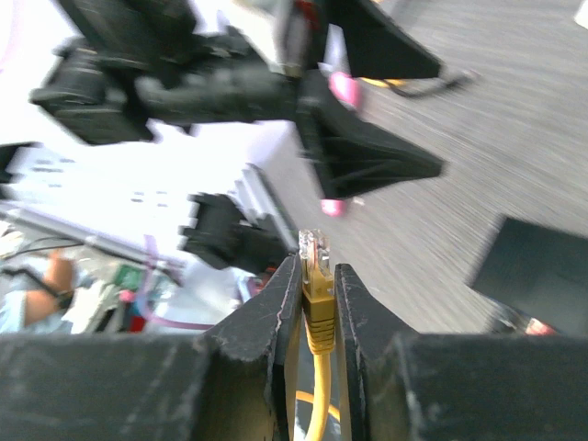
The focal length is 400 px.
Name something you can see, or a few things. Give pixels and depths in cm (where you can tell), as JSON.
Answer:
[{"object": "yellow cable", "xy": [315, 409]}, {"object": "plug", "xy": [317, 294], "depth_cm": 12.7}]

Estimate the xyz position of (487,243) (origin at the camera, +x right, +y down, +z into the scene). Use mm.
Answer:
(155, 19, 305)

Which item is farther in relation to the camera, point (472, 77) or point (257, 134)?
point (257, 134)

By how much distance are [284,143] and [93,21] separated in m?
0.544

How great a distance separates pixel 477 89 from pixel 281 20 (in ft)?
0.942

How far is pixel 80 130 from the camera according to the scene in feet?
1.031

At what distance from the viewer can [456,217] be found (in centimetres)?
37.4

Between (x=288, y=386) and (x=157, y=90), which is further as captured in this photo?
(x=157, y=90)

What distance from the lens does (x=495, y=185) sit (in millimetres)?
352

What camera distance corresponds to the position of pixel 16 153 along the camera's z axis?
457mm

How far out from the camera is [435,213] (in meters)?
0.397

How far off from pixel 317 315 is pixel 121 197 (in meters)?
0.426

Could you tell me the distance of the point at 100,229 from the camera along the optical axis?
741mm

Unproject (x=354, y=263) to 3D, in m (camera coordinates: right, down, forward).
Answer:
(0.072, 0.051, 0.469)

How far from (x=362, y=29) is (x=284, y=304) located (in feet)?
0.836

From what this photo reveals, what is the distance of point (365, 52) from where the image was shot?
0.304 m

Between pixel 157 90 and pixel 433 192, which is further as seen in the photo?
pixel 433 192

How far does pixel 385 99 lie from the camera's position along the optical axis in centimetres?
55.3
